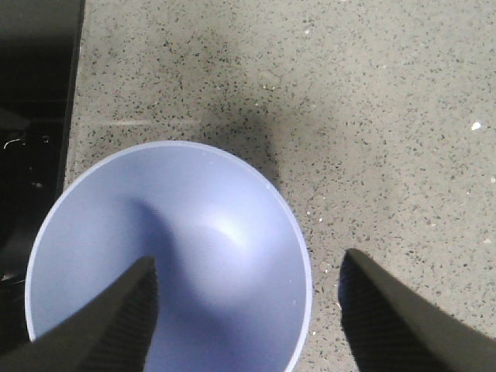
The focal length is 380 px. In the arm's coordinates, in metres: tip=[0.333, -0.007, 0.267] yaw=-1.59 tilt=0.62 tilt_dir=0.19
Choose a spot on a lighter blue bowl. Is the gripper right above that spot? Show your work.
Lighter blue bowl: pixel (187, 204)
Going straight down, the gripper lands at: (279, 275)
Offset right in the picture ≈ -0.062 m
Offset up in the picture ≈ 0.047 m
Picture right, in the arm's axes = (cos(yaw), sin(yaw)) = (cos(-1.59), sin(-1.59)) = (-0.019, -1.000)
Picture up, in the arm's axes = (-sin(yaw), cos(yaw)) = (1.000, -0.019)
Move = offset right · picture right + offset up · picture up = -0.062 · (-0.019, -1.000) + 0.047 · (1.000, -0.019) = (0.048, 0.061) m
New position = tip + move = (0.333, -0.007) + (0.048, 0.061) = (0.381, 0.054) m
Length of the move = √(0.048² + 0.061²) = 0.078 m
Lined up (within 0.02 m)? 0.078 ≥ 0.02, so no
